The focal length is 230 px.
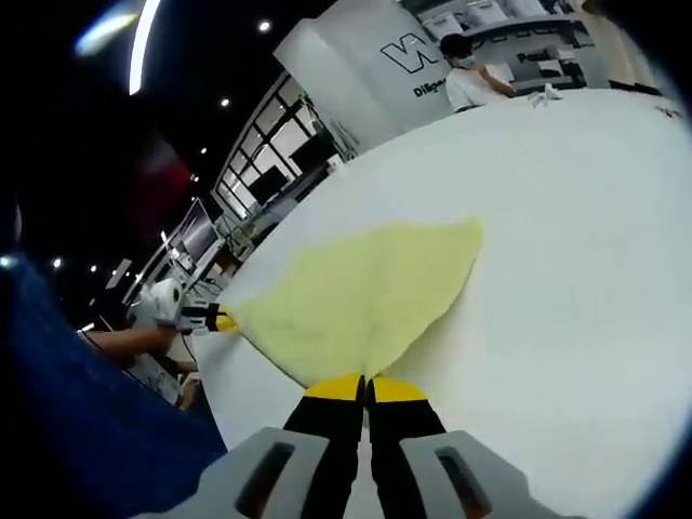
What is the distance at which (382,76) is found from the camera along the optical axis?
188.5 cm

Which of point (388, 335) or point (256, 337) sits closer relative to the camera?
point (388, 335)

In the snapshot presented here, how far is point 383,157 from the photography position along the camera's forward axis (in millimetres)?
776

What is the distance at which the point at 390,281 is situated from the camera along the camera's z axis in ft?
0.68

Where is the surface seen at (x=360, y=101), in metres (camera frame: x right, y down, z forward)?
(0.022, -1.960, 2.118)

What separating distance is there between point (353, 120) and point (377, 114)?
0.31 meters

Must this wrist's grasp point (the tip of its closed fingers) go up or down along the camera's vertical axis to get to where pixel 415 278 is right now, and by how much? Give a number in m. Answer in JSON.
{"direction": "up", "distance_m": 0.048}

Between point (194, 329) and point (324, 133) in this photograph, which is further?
point (324, 133)

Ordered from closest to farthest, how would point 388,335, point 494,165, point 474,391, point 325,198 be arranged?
1. point 474,391
2. point 388,335
3. point 494,165
4. point 325,198

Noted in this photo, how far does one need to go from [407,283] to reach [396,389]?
0.12m

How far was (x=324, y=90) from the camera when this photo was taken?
2.08m

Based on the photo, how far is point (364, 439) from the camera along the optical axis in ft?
0.41

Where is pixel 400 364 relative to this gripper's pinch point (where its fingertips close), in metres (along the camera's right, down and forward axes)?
(0.020, 0.016, 0.032)

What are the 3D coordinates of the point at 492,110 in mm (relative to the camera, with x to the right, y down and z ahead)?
(453, -540, 532)

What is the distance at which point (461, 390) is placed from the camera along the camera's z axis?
0.395 feet

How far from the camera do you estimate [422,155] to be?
52.1cm

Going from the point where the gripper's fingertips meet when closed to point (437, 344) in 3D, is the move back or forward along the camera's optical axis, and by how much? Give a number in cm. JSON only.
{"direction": "forward", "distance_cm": 2.7}

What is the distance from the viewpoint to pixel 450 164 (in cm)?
37.9

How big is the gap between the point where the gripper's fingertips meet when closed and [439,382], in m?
0.05

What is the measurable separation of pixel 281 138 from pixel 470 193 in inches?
175.93

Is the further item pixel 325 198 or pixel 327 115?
pixel 327 115

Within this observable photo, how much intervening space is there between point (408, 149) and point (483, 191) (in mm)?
489

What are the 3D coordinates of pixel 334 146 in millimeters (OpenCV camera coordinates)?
(-295, -1516, 2499)

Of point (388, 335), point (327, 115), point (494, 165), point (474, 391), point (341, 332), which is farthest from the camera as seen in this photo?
point (327, 115)

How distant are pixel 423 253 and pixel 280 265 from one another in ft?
1.27

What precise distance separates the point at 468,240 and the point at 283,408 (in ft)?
0.82

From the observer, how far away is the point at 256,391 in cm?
23.3
